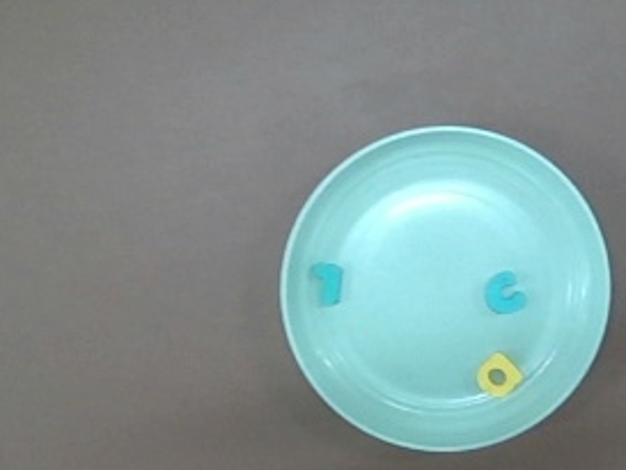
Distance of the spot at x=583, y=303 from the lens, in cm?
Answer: 53.4 centimetres or so.
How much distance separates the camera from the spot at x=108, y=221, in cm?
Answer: It's roughly 57.8 centimetres from the lens.
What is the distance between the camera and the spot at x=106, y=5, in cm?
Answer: About 57.5 centimetres.
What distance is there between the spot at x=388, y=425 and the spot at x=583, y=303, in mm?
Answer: roughly 141 millimetres
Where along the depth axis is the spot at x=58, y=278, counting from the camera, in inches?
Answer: 22.9 inches.
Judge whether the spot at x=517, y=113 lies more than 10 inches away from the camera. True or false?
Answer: True
